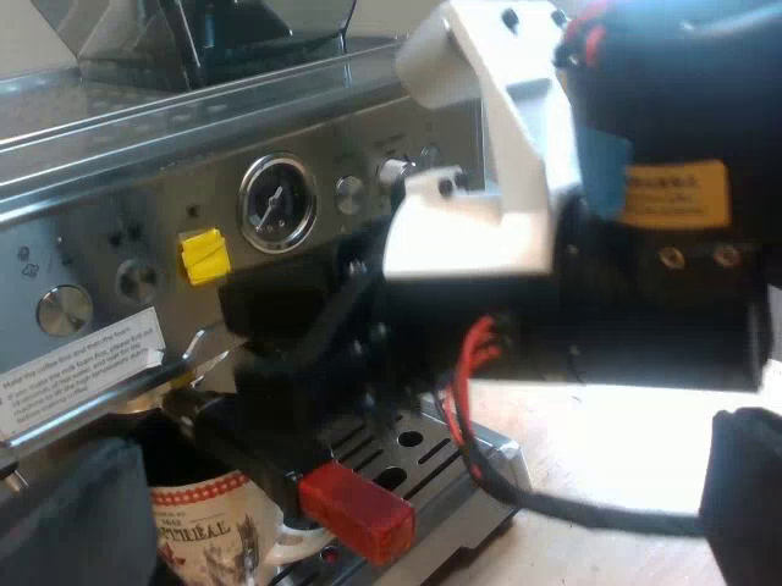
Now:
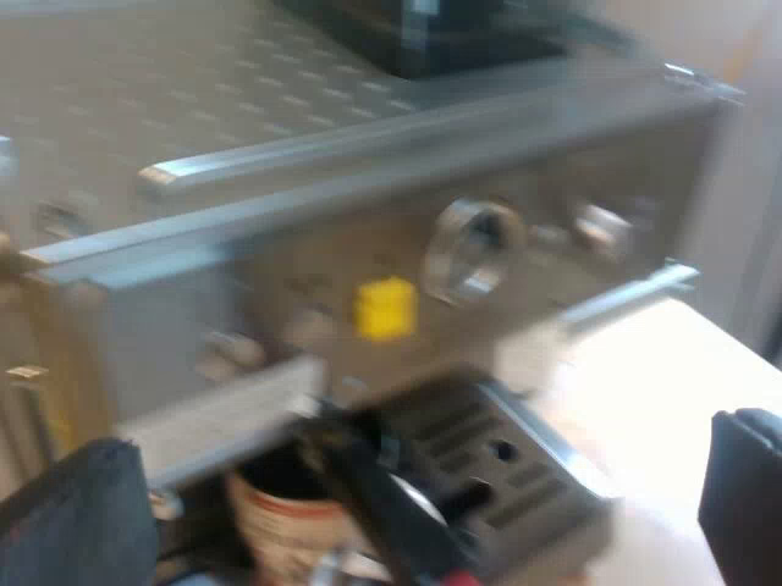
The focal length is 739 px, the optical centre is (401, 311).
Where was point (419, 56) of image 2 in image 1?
[199, 69]
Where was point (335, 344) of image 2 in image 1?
[171, 297]
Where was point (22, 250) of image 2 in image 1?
out of view
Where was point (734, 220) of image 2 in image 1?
hidden
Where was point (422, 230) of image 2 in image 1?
[221, 185]
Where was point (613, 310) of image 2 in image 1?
hidden
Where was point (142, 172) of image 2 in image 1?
out of view
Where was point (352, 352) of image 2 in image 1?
[190, 305]
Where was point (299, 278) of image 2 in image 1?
[116, 233]
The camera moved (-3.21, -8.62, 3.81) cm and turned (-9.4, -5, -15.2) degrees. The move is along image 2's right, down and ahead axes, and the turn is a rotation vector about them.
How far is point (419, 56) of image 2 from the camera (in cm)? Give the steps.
Same point in image 1: (199, 69)
Lens distortion: small
Corrected for the turn = (199, 69) rotated by (9.4, 5, 15.2) degrees = (344, -108)
Parallax in y = -108 - 56 = -164 px
Pixels from centre = -108 - 311 = -419 px
Depth = (focal length · move down - pixels from centre · move ahead) / parallax = (739 · (-8.62) - (-419) · 3.81) / (-164) = (-6370.18 - (-1596.39)) / (-164) = -4773.79 / (-164) = 29.1 cm
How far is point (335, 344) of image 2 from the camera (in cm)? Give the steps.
Same point in image 1: (171, 297)
Lens distortion: small
Corrected for the turn = (171, 297) rotated by (9.4, 5, 15.2) degrees = (263, 125)
Parallax in y = 125 - 344 = -219 px
Pixels from centre = 125 - 311 = -186 px
Depth = (focal length · move down - pixels from centre · move ahead) / parallax = (739 · (-8.62) - (-186) · 3.81) / (-219) = (-6370.18 - (-708.66)) / (-219) = -5661.52 / (-219) = 25.9 cm
